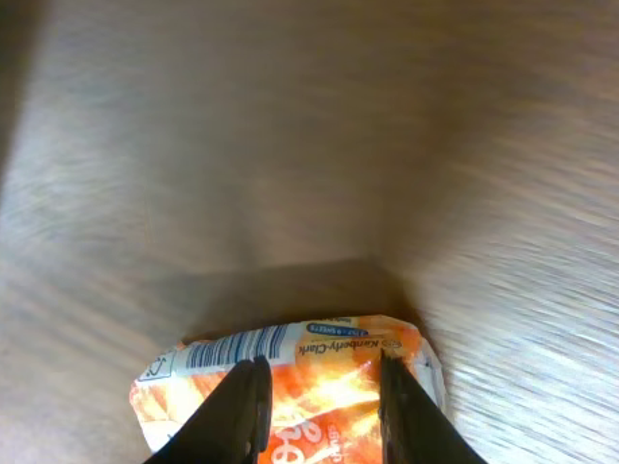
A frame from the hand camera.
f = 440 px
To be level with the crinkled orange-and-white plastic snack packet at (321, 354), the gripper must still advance 0.6 centimetres.
